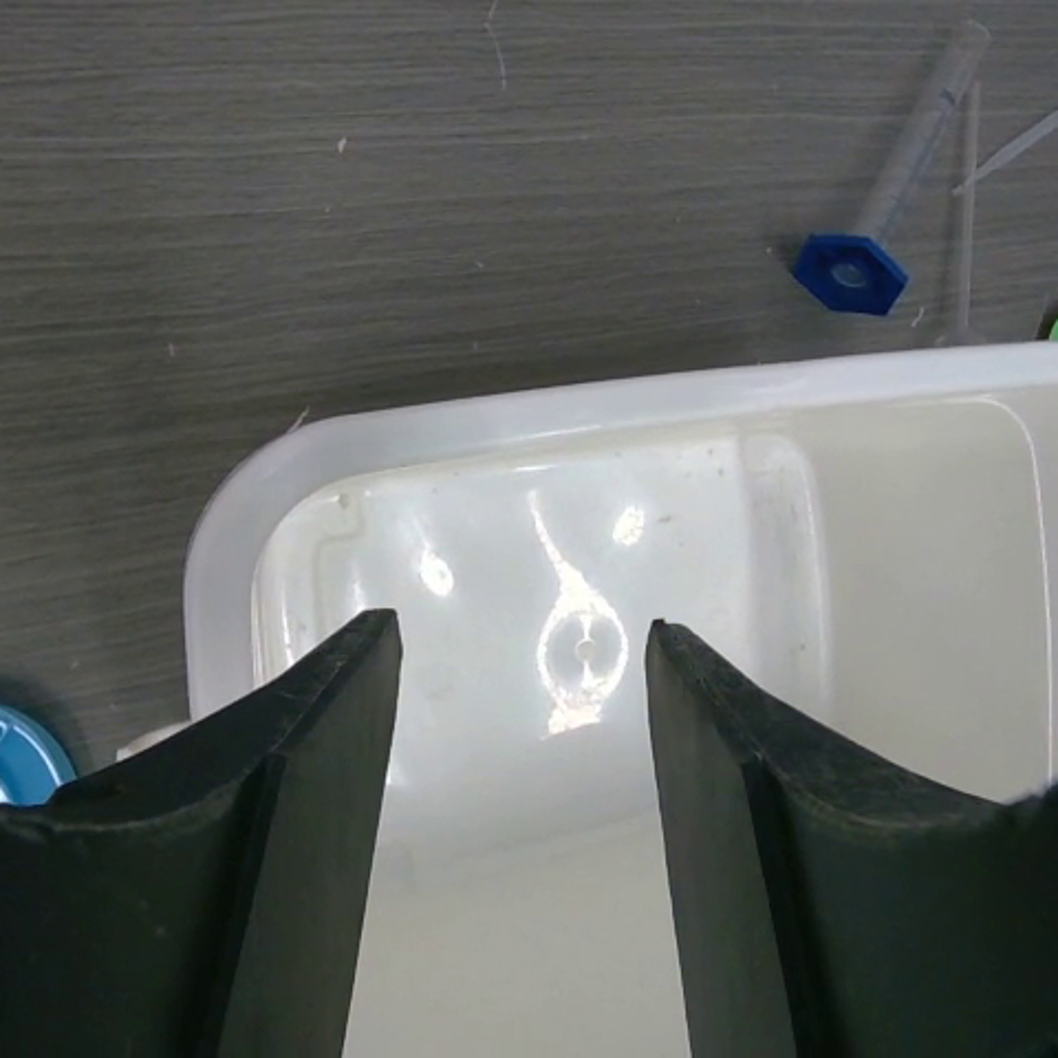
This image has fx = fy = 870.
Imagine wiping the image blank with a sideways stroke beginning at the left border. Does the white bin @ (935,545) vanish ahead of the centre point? No.
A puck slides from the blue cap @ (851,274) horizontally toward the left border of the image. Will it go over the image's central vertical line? Yes.
